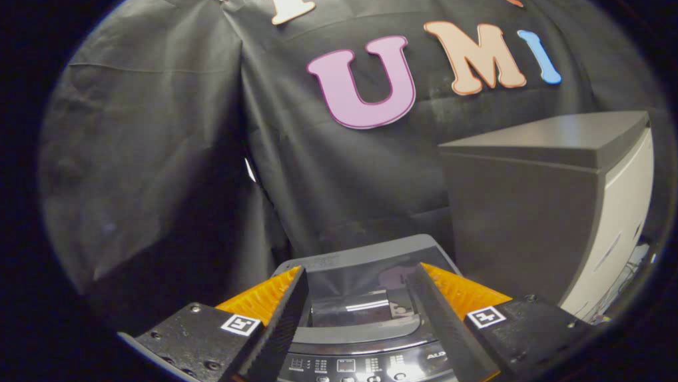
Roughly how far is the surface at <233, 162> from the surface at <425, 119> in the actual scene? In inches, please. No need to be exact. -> approx. 16 in
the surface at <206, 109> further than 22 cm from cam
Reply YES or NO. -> YES
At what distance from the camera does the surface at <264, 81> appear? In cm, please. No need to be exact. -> approx. 39 cm
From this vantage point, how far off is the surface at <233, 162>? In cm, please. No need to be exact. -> approx. 44 cm
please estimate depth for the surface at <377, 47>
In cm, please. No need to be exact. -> approx. 34 cm
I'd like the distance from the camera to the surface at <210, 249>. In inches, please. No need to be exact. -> approx. 15 in
